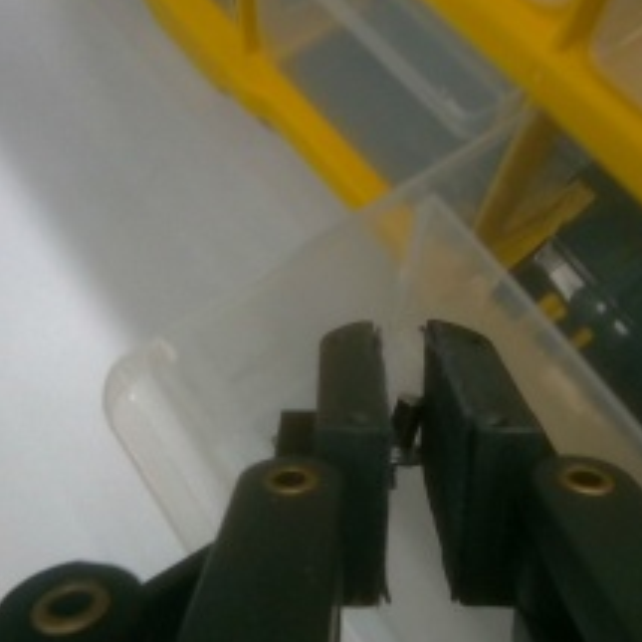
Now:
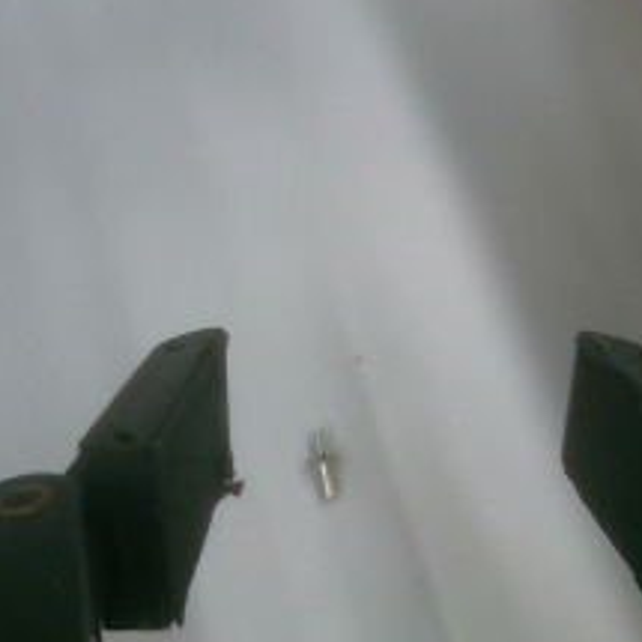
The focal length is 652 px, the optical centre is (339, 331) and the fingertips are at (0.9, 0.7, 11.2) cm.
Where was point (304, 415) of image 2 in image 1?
out of view
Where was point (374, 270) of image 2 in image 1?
out of view
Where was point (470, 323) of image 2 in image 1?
[8, 227]
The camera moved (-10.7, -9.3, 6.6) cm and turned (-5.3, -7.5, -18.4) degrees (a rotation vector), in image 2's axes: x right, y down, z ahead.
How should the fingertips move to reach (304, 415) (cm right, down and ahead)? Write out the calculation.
Same point in image 1: out of view, so can't triangulate
Estimated depth ~ 17.2 cm
Right of the camera = (x - centre x) * depth / focal length = (304 - 339) * 17.2 / 652 = -0.9 cm
Down from the camera = (y - centre y) * depth / focal length = (415 - 331) * 17.2 / 652 = 2.2 cm
From the fingertips = (right, down, depth) - fingertips = (-0.9, 2.2, 17.2) - (0.9, 0.7, 11.2) = (-1.8, 1.5, 6.0) cm
If I closed now, would that point be between the fingertips? no
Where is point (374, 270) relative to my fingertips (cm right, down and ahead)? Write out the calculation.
Same point in image 1: out of view, so can't triangulate
Estimated depth ~ 18.5 cm
Right of the camera = (x - centre x) * depth / focal length = (374 - 339) * 18.5 / 652 = 1.0 cm
Down from the camera = (y - centre y) * depth / focal length = (270 - 331) * 18.5 / 652 = -1.7 cm
From the fingertips = (right, down, depth) - fingertips = (1.0, -1.7, 18.5) - (0.9, 0.7, 11.2) = (0.1, -2.4, 7.3) cm
If I closed now, would that point be between the fingertips? no
